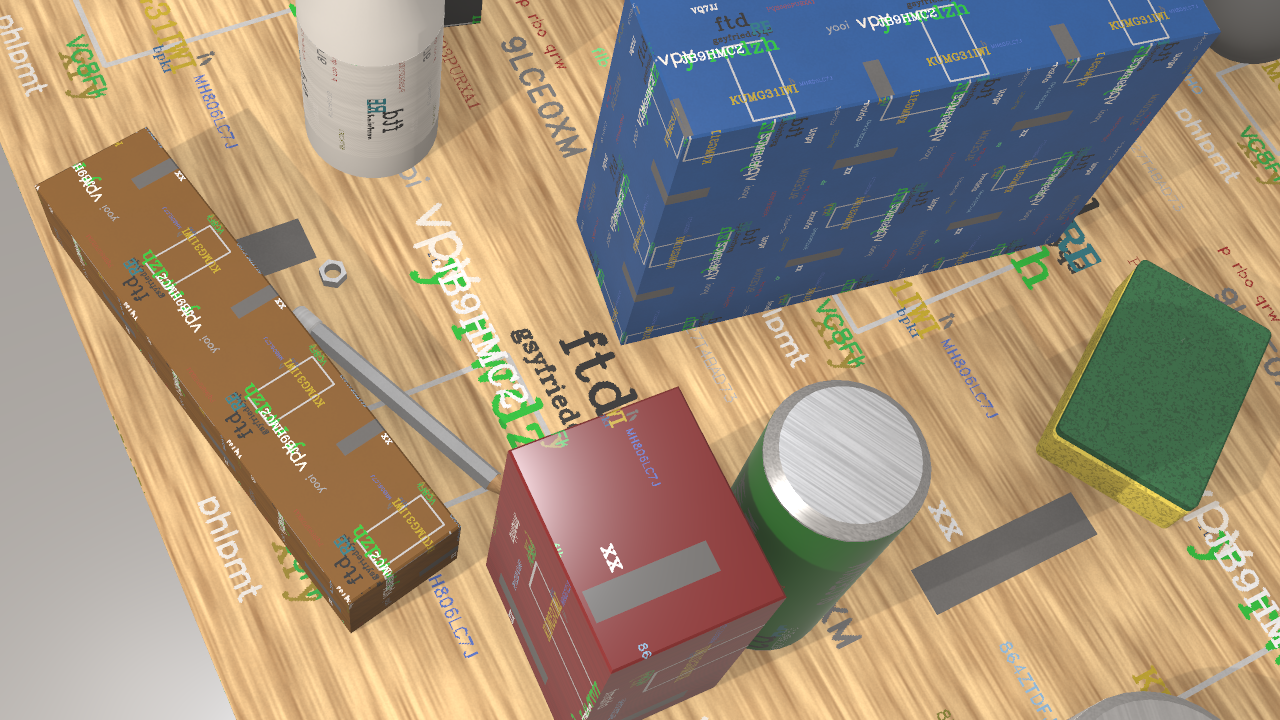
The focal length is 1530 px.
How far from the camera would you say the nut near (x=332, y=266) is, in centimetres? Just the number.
61.3
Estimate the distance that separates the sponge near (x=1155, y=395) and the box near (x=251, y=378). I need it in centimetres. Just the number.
35.2
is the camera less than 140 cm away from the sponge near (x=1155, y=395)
yes
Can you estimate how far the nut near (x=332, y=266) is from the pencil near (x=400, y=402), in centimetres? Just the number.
6.8
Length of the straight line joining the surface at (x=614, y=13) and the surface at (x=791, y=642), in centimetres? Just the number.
29.7
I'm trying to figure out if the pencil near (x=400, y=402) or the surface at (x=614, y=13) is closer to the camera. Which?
pencil near (x=400, y=402)
